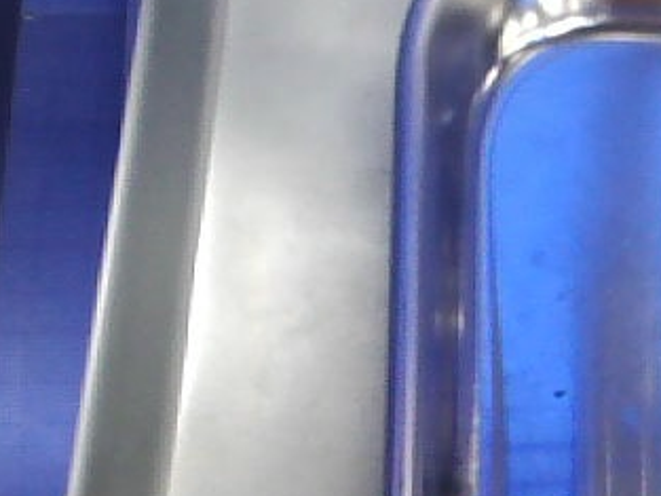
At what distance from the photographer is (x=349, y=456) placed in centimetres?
15.7

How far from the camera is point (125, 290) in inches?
5.92

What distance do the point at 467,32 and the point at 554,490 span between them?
0.227 ft

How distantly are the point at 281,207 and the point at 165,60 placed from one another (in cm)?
2.8

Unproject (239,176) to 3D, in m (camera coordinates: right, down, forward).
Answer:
(-0.014, -0.011, 0.166)

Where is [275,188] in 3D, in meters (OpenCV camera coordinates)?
(-0.009, -0.009, 0.166)

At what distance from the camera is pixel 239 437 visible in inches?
6.22

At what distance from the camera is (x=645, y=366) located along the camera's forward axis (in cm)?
15.4

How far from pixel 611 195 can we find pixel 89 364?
81 mm

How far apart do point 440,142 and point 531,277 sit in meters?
0.025

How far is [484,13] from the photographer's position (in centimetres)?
15.8

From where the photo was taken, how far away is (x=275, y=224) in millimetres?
165

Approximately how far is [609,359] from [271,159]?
6.1 centimetres

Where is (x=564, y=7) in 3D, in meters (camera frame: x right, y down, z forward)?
(0.036, -0.037, 0.161)

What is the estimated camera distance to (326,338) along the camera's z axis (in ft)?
0.528

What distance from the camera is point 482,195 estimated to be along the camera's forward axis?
0.158 meters

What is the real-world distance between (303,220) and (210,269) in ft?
0.053

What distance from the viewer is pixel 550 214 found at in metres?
0.158
